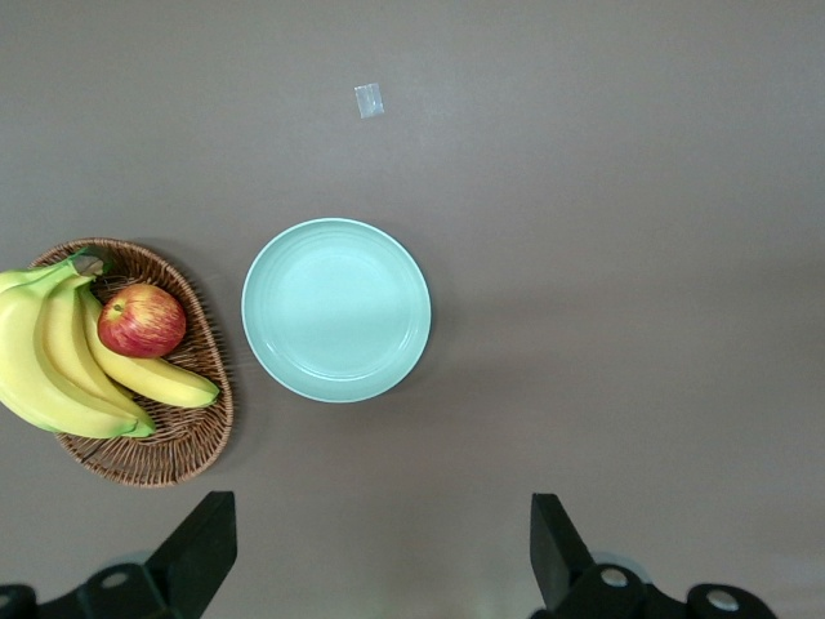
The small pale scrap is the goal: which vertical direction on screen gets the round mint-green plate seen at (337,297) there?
Up.
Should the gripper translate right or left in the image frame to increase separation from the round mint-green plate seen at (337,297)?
Right.
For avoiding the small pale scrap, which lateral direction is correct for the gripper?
Right.
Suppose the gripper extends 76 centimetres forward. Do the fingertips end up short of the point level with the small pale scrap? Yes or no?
No.
